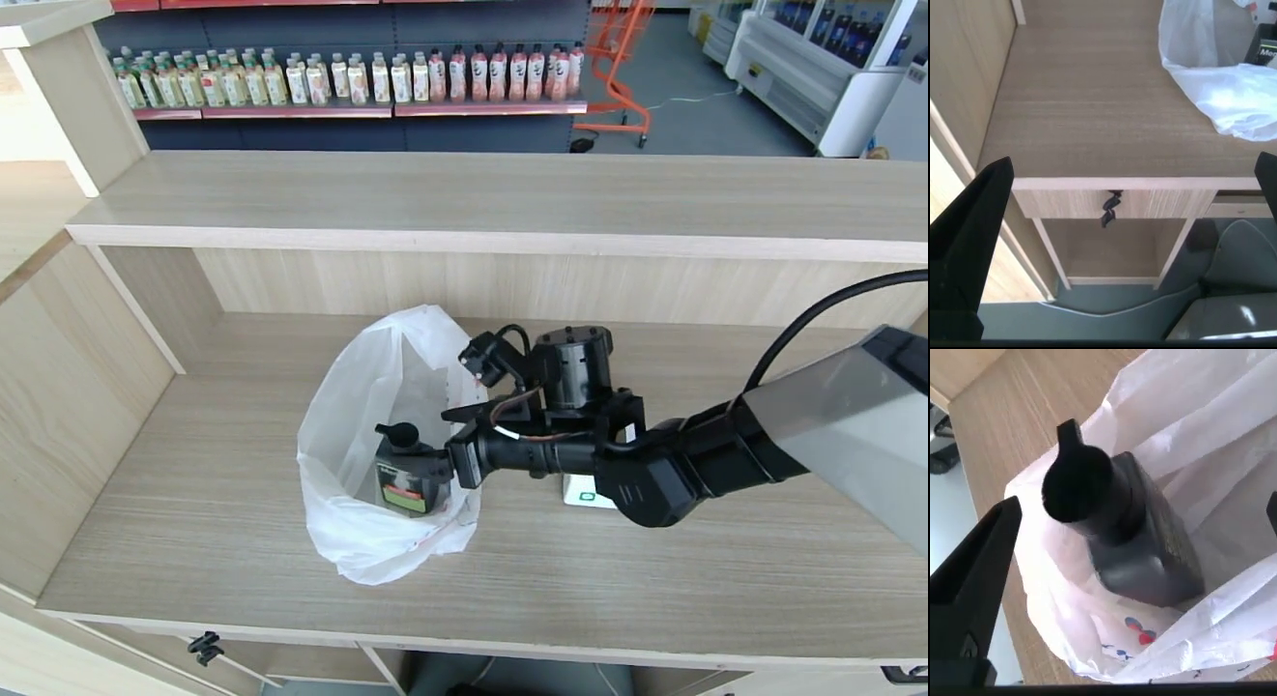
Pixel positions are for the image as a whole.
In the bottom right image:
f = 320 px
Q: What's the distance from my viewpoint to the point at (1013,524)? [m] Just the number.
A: 0.118
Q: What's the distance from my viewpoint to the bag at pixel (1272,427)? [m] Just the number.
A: 0.212
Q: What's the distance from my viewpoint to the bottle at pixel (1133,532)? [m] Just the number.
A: 0.130
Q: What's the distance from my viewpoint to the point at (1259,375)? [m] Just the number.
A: 0.215
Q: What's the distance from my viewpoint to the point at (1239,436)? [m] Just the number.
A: 0.215
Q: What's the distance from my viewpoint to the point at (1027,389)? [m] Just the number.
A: 0.370
